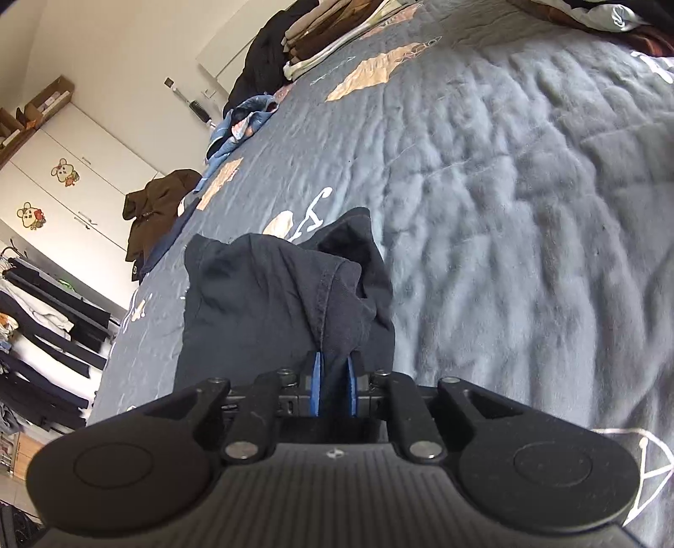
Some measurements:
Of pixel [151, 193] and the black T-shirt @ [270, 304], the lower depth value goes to the black T-shirt @ [270, 304].
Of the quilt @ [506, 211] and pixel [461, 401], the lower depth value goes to pixel [461, 401].
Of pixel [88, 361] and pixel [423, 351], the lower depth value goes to pixel [423, 351].
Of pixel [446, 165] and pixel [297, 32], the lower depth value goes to pixel [446, 165].
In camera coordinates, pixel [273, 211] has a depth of 42 cm.
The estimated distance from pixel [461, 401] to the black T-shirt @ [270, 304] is 14 cm.
